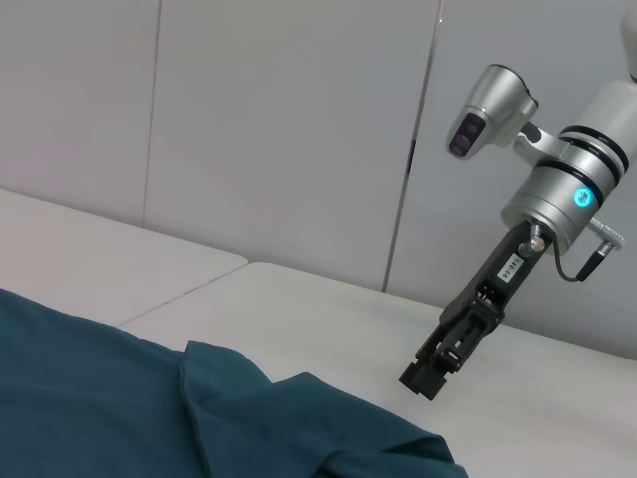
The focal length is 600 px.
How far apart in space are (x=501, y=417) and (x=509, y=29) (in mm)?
429

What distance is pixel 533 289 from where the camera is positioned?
742 mm

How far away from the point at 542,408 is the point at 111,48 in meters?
0.731

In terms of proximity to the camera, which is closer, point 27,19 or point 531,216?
point 531,216

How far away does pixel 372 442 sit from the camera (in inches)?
17.06

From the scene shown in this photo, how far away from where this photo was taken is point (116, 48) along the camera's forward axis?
34.41 inches

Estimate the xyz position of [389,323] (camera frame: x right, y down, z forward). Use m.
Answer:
(0.089, 0.092, 0.696)

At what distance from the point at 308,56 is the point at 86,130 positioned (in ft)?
1.220

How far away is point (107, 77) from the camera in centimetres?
88.9

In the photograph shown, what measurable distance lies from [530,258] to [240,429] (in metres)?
0.247

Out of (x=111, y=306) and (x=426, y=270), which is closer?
(x=111, y=306)

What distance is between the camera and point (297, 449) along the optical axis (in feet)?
1.390

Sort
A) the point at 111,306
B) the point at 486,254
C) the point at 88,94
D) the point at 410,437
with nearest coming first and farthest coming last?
1. the point at 410,437
2. the point at 111,306
3. the point at 486,254
4. the point at 88,94

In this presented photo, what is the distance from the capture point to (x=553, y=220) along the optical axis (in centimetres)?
46.3

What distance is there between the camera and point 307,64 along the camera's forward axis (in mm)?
783

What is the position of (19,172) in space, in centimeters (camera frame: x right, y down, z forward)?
(-47.1, -11.3, 98.6)

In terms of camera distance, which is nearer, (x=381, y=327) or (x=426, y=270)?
(x=381, y=327)

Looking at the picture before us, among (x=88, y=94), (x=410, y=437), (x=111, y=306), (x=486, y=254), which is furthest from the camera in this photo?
(x=88, y=94)

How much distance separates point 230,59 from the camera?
81.8cm

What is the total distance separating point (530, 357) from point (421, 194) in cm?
23.3

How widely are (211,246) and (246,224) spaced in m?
0.069

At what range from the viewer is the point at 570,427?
1.728 ft

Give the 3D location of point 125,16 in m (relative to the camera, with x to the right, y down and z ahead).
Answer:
(-0.261, -0.318, 0.859)
